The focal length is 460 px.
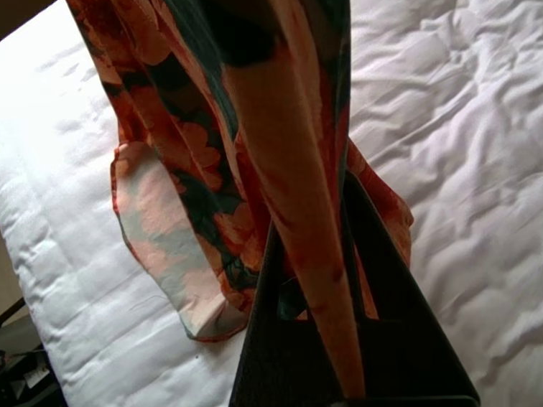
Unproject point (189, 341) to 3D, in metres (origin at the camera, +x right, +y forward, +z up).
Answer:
(-0.100, 0.567, -0.169)

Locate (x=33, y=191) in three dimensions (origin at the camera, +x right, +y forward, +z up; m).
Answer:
(-0.357, 0.692, 0.019)

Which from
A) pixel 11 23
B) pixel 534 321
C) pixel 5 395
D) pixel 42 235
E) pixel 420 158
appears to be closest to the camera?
pixel 534 321

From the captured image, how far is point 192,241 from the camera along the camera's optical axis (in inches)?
23.66

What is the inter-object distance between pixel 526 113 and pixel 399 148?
154 mm

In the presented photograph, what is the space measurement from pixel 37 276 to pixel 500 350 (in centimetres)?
60.6

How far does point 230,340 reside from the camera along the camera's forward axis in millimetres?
558

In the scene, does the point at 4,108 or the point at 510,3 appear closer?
the point at 510,3

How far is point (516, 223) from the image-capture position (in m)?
0.507

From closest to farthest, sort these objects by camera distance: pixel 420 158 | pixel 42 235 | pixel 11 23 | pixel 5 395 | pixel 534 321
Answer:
1. pixel 534 321
2. pixel 420 158
3. pixel 42 235
4. pixel 5 395
5. pixel 11 23

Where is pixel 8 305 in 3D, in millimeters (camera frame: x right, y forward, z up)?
(-763, 1343, -295)

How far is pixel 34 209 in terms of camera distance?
68.4 cm

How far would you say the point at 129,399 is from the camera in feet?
1.865

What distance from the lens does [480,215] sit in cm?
51.8

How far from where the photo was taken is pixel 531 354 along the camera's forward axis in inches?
18.41

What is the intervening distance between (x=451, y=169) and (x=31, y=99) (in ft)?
2.137

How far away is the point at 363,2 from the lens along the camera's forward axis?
64.0 centimetres

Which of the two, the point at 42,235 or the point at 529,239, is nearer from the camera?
the point at 529,239

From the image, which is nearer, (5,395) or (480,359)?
(480,359)

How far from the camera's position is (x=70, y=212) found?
664 mm

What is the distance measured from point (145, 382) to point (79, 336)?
0.385 feet

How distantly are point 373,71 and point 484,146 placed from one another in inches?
6.83

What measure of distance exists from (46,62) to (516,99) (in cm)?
71.5
